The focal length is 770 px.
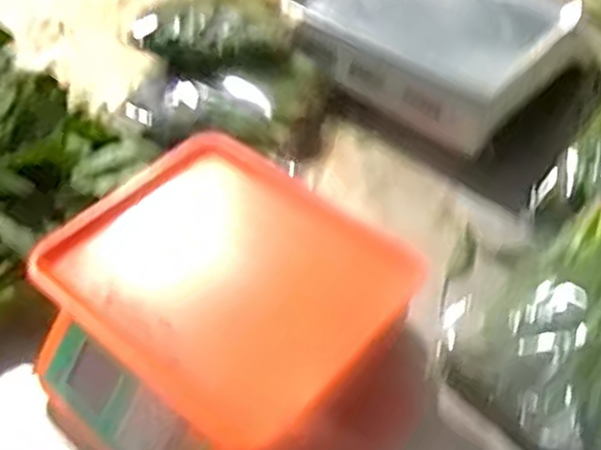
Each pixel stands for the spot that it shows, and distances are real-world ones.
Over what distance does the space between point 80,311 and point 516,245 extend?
0.457 m

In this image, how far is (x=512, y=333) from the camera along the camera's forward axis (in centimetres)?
70.9

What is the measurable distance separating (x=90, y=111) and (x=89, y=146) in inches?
5.03

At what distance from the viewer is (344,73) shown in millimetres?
991

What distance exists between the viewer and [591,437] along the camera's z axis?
0.642 m

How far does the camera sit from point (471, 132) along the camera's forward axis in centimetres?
91.5

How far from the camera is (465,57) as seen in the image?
96.0cm

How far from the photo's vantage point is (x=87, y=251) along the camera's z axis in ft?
2.465

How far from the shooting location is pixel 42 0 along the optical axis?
143.4 centimetres

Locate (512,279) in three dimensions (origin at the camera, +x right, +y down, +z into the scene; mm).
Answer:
(219, 55, 778)

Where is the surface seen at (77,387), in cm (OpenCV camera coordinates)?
(-20.0, 14.5, 73.1)

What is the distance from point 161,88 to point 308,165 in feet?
0.764

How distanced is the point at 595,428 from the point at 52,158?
60.0 cm

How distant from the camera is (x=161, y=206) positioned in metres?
0.785

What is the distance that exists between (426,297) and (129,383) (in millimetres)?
296

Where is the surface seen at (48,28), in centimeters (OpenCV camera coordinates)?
(-39.7, -31.5, 123.9)

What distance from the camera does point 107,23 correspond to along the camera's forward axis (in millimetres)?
1305
